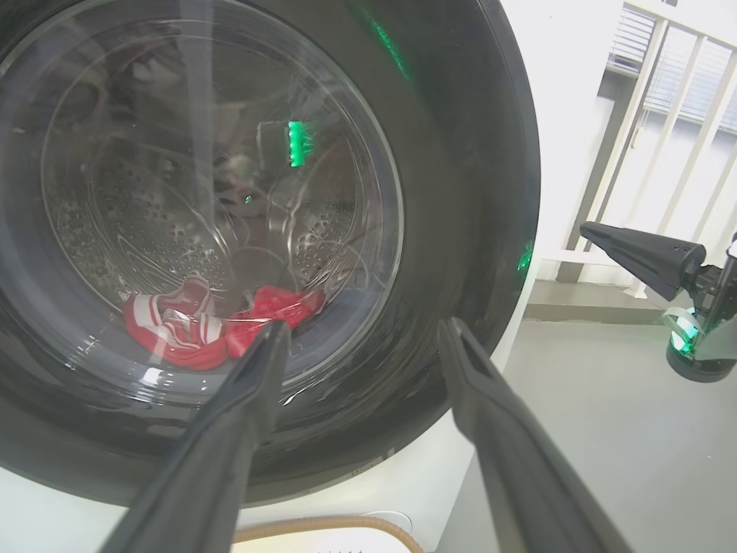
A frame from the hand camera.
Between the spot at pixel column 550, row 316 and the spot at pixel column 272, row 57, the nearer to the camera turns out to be the spot at pixel column 272, row 57.
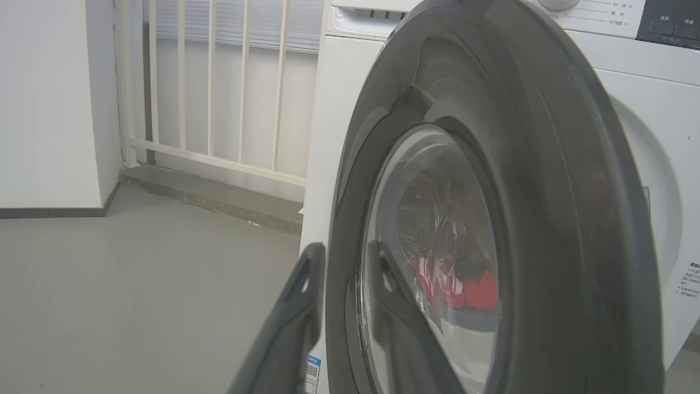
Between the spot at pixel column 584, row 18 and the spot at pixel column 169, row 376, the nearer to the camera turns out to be the spot at pixel column 584, row 18.
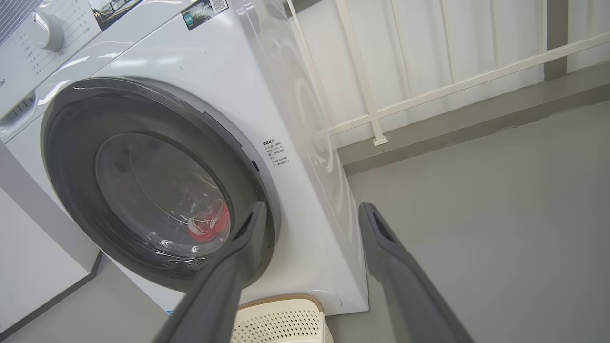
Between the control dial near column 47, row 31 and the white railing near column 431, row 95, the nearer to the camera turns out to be the control dial.
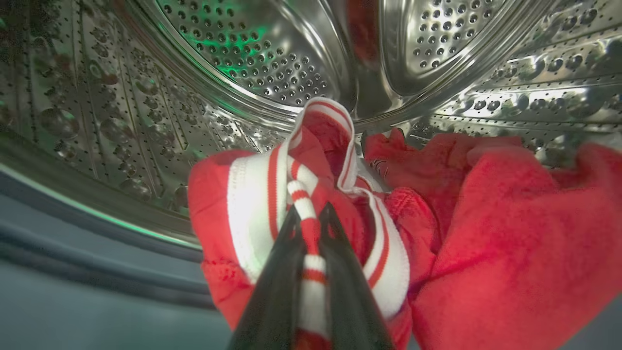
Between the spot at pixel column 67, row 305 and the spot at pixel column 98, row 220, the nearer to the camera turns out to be the spot at pixel column 67, row 305.
